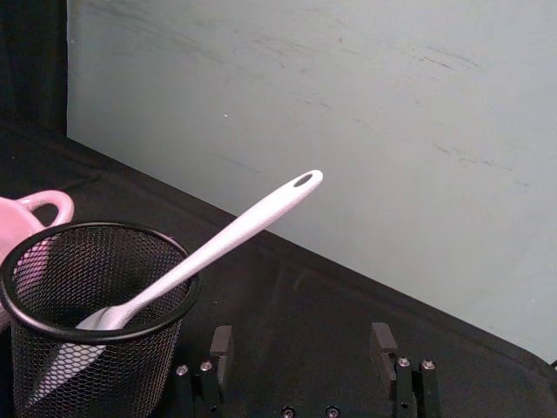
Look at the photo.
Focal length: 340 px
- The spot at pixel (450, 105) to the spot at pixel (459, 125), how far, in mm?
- About 40 millimetres apart.
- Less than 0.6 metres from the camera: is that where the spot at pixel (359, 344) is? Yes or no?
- yes
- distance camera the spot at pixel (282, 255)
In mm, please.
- The depth is 404 millimetres.
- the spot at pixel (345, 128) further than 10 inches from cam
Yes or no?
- yes
